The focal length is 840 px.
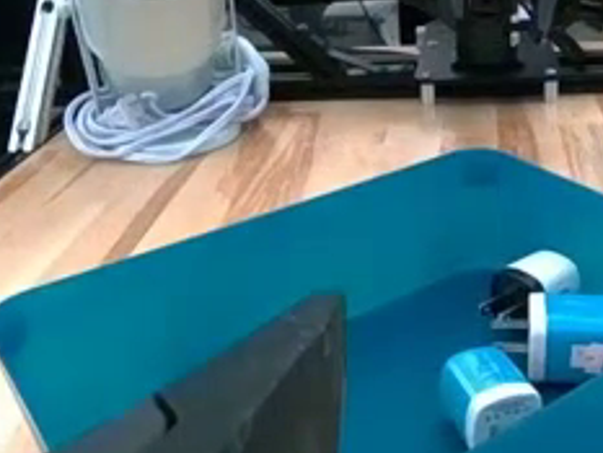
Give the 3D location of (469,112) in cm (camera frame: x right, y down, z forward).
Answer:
(14.2, -9.6, 69.3)

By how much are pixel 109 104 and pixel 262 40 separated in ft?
0.502

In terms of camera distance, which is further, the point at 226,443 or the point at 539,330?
the point at 539,330

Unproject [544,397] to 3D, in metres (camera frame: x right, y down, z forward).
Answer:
(0.104, 0.073, 0.352)

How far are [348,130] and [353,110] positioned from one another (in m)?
0.051

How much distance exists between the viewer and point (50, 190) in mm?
629

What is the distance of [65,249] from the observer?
542 millimetres

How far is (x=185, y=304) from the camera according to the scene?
1.272 feet

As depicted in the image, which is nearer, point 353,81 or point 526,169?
point 526,169

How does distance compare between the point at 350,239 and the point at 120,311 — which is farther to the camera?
the point at 350,239

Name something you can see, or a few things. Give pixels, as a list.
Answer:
- coiled white cable (174, 125)

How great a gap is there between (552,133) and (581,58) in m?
0.141

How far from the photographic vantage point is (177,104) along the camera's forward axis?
675mm

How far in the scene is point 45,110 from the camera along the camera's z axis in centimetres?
73.3

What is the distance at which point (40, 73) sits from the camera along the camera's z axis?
2.412ft

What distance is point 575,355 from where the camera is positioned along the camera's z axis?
0.346m

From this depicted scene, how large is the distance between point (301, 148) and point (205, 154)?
0.238 feet

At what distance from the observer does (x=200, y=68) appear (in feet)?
2.150
